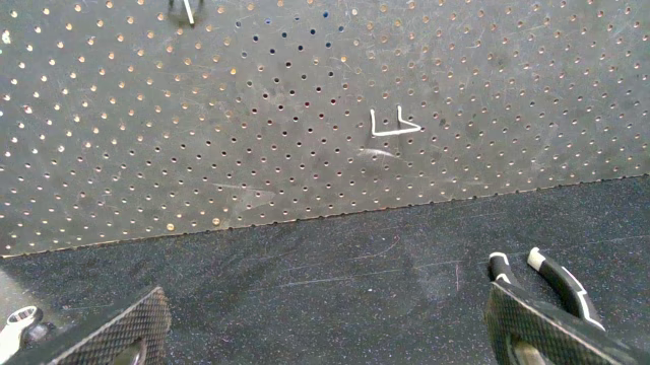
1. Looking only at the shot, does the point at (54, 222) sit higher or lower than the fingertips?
higher
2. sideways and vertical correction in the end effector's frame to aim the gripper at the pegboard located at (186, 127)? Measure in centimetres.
left by 14.6 centimeters, down by 2.1 centimeters
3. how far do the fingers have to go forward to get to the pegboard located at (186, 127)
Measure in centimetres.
approximately 23.6 centimeters
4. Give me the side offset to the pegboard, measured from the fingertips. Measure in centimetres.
left by 14.6 centimeters
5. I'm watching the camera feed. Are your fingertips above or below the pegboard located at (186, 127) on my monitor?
below
